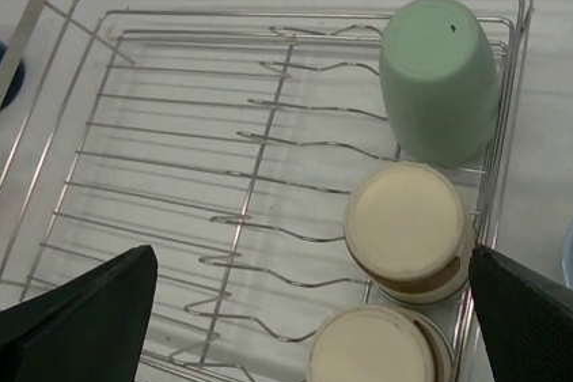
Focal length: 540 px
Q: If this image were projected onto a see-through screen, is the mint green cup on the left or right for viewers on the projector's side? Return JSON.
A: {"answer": "right"}
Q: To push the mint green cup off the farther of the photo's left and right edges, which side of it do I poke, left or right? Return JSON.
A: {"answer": "right"}
